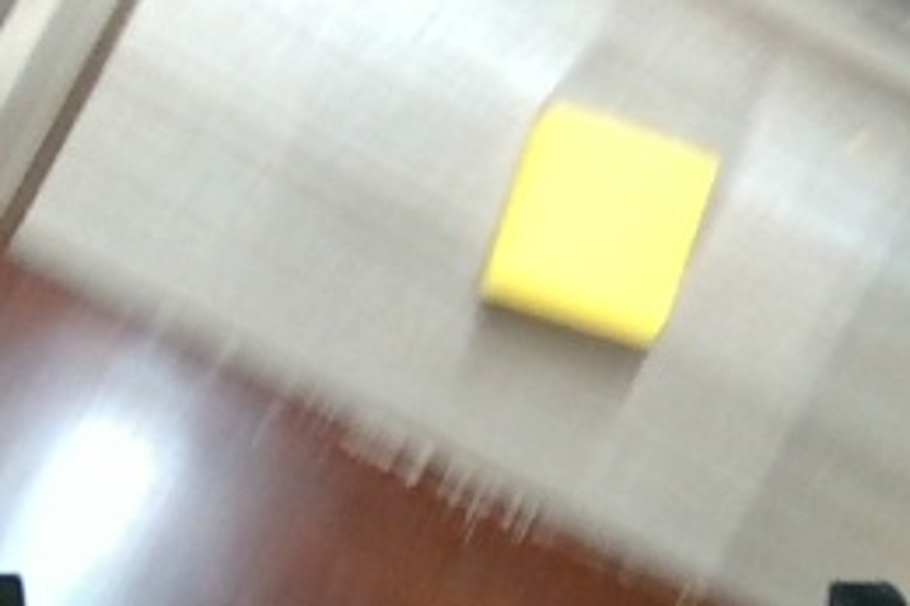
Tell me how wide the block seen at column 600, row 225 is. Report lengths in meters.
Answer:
about 0.051 meters
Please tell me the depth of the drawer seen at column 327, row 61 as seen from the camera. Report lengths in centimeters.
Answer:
about 40.1 centimeters
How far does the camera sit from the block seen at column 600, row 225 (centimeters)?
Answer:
about 36.4 centimeters
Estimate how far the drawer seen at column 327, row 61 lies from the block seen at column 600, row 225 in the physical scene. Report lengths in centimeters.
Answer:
about 9.8 centimeters
